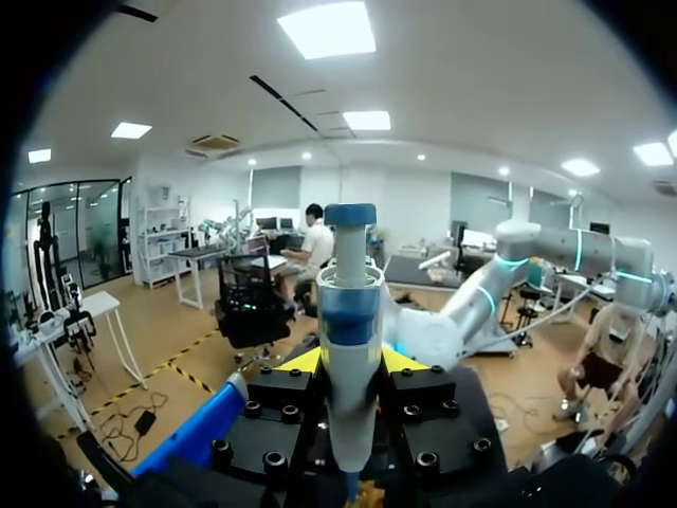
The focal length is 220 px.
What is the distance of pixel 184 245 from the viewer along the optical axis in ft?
12.61

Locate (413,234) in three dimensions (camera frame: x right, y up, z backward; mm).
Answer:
(1550, 674, -5143)

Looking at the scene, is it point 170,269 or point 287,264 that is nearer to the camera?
point 287,264

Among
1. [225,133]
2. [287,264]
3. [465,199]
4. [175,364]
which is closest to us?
[175,364]

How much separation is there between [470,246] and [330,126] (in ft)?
12.96

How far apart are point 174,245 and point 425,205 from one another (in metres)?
5.63

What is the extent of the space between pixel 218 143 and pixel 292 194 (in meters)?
2.65

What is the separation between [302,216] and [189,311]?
150.98 inches

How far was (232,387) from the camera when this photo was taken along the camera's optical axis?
0.25 m

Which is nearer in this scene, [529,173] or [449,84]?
[449,84]

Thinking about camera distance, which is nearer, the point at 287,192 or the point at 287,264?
the point at 287,264

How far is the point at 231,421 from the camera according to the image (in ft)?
0.73

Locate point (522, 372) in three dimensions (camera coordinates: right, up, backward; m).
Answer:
(1.701, -1.065, -1.499)

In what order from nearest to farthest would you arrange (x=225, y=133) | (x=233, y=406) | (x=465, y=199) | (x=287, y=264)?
(x=233, y=406) < (x=287, y=264) < (x=225, y=133) < (x=465, y=199)

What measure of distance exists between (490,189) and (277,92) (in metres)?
5.06

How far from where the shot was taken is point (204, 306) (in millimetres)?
2677

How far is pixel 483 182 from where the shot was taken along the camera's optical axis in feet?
14.87

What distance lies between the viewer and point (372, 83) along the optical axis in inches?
67.60

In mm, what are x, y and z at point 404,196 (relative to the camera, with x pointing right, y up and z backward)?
(1343, 1569, -5022)

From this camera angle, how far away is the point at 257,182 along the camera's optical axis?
5.72 m

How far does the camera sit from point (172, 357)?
1500 millimetres

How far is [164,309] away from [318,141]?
3718mm

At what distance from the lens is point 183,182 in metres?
3.74
